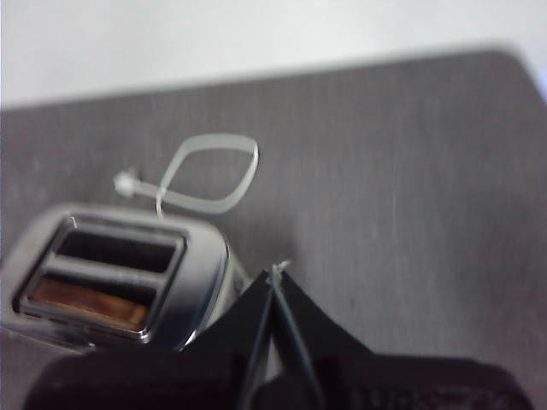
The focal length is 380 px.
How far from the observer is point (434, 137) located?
2.155 feet

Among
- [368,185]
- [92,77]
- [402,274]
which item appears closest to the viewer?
[402,274]

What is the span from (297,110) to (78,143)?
444 millimetres

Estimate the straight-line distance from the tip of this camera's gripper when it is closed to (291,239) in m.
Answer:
0.464

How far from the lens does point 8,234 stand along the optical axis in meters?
0.679

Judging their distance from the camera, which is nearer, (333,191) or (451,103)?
(333,191)

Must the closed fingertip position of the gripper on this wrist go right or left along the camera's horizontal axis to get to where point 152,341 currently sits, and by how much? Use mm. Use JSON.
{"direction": "left", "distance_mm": 117}

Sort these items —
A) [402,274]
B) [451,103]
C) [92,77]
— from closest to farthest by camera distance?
[402,274] → [451,103] → [92,77]

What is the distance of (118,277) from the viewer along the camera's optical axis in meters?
0.395

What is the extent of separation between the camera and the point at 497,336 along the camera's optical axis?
483 mm

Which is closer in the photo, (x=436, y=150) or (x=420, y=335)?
(x=420, y=335)

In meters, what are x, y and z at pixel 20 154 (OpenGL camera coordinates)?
(-0.527, 0.101, -0.786)

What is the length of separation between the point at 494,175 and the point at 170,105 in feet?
2.025

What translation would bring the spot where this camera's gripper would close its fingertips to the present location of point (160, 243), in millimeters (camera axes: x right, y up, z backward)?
(-128, -16, -277)

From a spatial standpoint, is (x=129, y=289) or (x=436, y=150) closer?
(x=129, y=289)

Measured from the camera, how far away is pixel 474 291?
515 millimetres

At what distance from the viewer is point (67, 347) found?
36.9 cm

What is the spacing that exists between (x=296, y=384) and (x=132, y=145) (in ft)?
2.439

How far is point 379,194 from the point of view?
61.6cm

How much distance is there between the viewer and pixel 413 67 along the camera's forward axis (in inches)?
29.93

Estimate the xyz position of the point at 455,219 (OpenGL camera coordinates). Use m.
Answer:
(0.259, -0.023, -0.574)

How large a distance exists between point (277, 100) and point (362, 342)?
0.481 meters

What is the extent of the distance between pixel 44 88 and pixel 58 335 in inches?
26.84

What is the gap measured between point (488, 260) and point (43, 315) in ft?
1.790

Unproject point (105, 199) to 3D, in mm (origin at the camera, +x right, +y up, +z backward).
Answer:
(-312, 8, -690)

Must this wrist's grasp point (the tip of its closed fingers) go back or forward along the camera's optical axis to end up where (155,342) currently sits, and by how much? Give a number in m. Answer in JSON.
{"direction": "forward", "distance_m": 0.221}

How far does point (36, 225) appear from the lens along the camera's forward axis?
1.464ft
